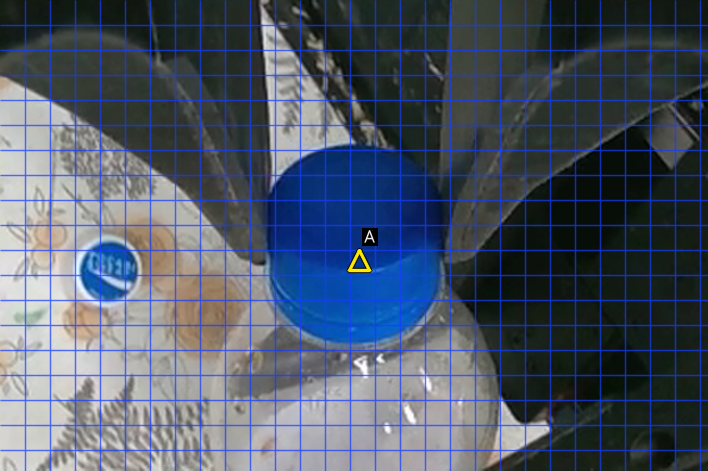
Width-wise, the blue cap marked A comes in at three centimetres.
